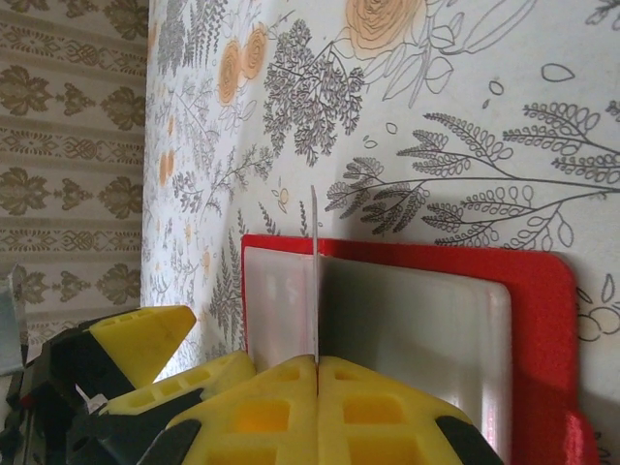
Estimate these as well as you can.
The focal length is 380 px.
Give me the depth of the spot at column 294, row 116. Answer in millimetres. 169
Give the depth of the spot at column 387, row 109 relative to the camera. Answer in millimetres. 118
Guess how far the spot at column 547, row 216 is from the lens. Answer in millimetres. 78
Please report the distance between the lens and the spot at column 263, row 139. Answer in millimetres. 198
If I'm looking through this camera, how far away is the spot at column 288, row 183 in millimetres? 173
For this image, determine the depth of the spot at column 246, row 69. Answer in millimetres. 217
